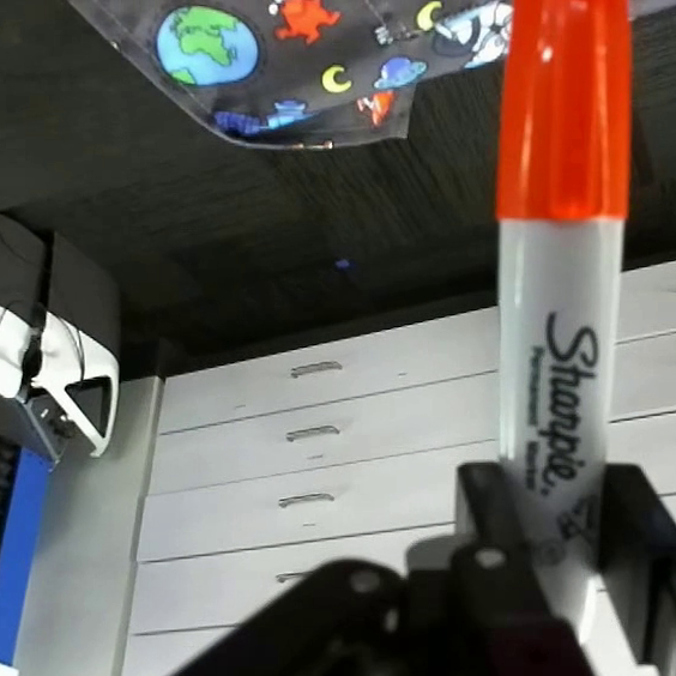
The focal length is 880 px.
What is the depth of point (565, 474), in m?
0.157
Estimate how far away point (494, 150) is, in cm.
155.6
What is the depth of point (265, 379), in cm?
212.7
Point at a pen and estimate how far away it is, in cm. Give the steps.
Position in the image: (562, 155)
Endpoints: (498, 311), (616, 315)
Size in pixels = sqrt((616 - 498)^2 + (315 - 311)^2) = 118 px
Real size ≈ 2.0 cm
Depth = focal length * real size / size in pixels = 880 * 2.0 / 118 = 14.9 cm
